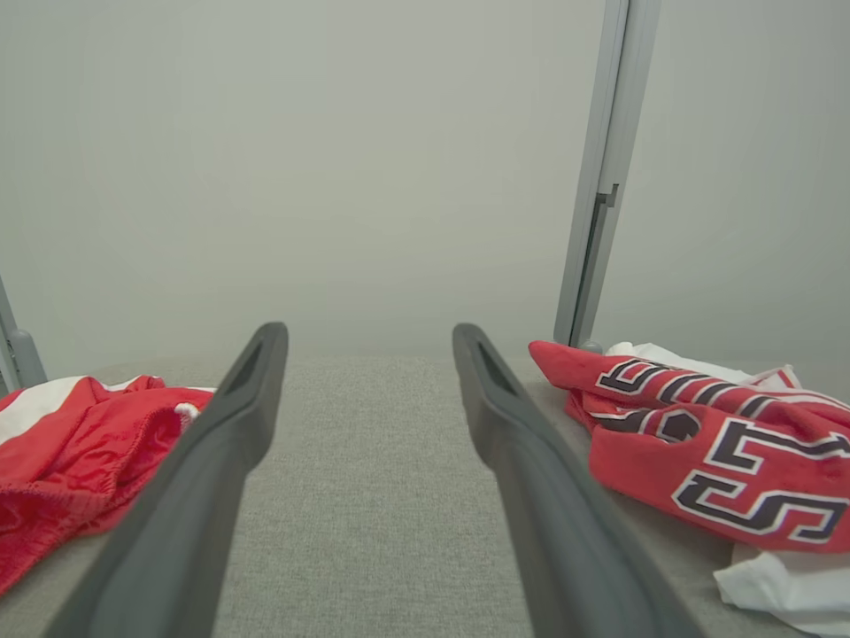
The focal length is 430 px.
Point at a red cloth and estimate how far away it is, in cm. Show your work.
Pixel: (767, 463)
Edges: (722, 534), (750, 386)
Span in the image = √((750 - 722)² + (534 - 386)²) = 151 px
True span ≈ 7.5 cm
Depth = focal length × true span / span in the image = 430 × 7.5 / 151 = 21.4 cm
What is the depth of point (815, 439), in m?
0.192
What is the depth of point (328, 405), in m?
0.364
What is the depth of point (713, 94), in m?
0.578
